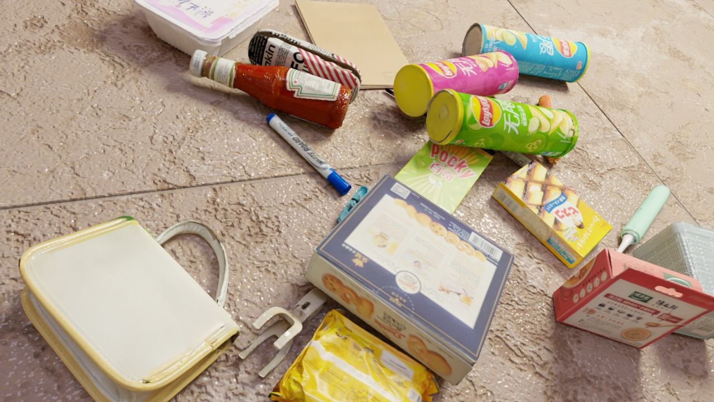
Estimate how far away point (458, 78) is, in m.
0.73
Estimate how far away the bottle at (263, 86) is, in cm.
66.4
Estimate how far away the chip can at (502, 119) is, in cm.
70.1
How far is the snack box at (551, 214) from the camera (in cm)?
68.5
